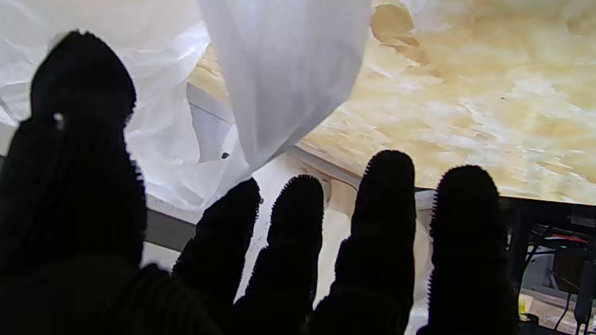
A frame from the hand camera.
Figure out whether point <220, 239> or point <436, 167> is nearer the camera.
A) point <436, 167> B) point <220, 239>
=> B) point <220, 239>
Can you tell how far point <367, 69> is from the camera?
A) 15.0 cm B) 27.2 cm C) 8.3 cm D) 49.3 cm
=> B) 27.2 cm
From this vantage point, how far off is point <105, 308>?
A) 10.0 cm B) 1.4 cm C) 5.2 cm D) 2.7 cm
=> C) 5.2 cm
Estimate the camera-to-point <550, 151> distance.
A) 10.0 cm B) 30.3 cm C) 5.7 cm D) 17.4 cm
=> B) 30.3 cm
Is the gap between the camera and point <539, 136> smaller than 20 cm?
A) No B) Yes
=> A) No
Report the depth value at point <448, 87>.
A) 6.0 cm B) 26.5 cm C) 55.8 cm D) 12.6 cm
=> B) 26.5 cm
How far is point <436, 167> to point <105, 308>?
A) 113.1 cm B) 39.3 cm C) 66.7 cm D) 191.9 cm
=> B) 39.3 cm
